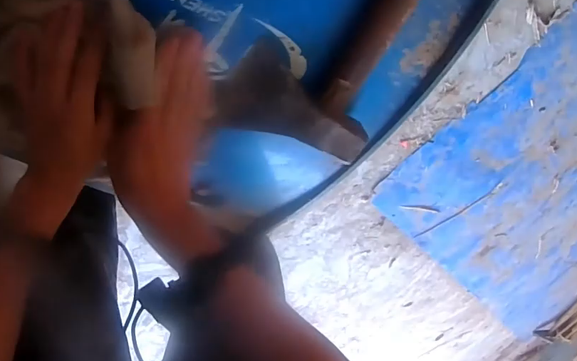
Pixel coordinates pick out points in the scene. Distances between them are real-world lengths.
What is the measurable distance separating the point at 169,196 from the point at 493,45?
3.914 ft

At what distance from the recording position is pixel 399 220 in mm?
1608

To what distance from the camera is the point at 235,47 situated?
1.210ft

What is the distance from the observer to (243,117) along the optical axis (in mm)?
404

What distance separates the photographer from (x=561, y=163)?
1.86 m

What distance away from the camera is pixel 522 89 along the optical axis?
1373 millimetres

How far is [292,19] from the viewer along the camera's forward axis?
14.51 inches

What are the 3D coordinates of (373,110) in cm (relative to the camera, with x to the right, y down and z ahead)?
(9.3, -7.5, 46.7)

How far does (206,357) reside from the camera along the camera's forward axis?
1.289 ft

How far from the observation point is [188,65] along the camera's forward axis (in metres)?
0.36

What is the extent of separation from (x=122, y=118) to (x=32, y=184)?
0.10 metres

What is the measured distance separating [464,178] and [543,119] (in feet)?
1.42

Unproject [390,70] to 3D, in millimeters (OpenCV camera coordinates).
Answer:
(106, -110, 431)

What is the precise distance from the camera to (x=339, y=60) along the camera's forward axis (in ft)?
1.31

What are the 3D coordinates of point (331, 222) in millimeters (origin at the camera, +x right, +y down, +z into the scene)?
(145, 142, 1472)

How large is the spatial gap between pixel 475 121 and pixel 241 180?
98.1 centimetres
